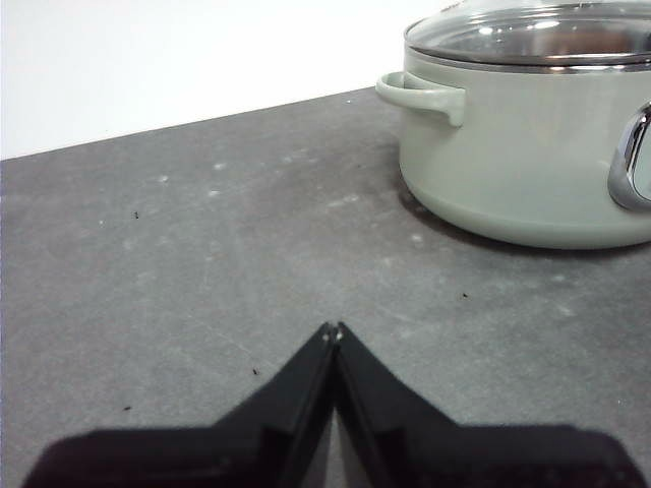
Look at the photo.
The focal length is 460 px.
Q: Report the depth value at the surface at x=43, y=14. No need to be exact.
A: approx. 57 centimeters
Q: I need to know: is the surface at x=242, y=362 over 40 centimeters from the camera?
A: no
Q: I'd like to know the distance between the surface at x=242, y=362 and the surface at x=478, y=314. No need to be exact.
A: approx. 15 centimeters
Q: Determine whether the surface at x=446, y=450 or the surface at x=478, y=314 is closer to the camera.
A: the surface at x=446, y=450
